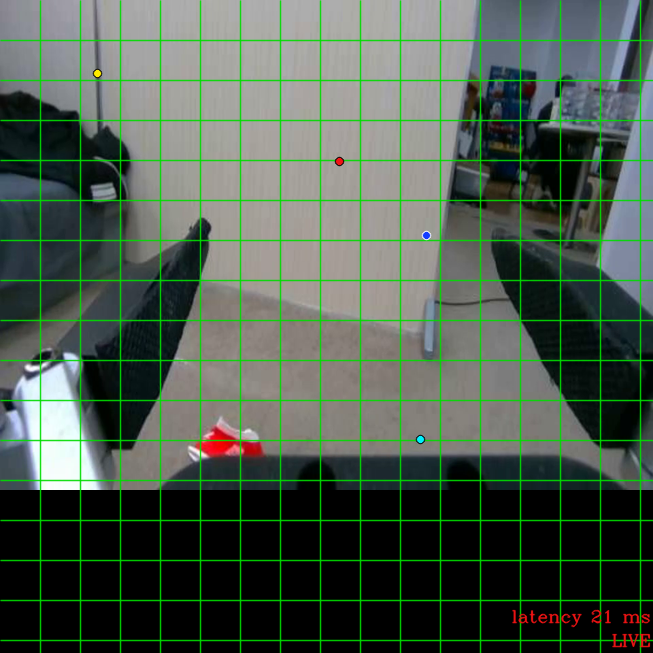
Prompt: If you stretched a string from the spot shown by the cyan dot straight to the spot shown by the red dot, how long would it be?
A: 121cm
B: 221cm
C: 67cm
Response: C

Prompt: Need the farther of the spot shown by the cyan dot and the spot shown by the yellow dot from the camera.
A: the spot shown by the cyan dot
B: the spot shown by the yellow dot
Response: B

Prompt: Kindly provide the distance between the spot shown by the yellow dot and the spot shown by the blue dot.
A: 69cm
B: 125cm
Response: B

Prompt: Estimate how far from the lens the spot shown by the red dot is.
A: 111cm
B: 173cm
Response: A

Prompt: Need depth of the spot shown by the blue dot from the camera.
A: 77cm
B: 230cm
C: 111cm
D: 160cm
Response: C

